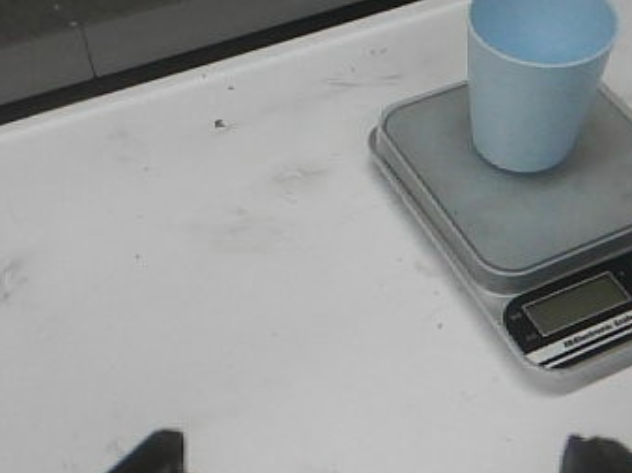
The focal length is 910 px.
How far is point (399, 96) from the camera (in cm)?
60.3
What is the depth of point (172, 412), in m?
0.448
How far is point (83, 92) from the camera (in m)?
0.597
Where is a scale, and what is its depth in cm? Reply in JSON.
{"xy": [597, 262], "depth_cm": 48.1}
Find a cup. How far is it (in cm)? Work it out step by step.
Pixel: (543, 30)
Opposite edges: (467, 50), (594, 94)
Span in the image = sqrt((594 - 467)^2 + (94 - 50)^2) = 134 px
True span: about 6.7 cm
Distance = focal length * true span / span in the image = 910 * 6.7 / 134 = 45.5 cm
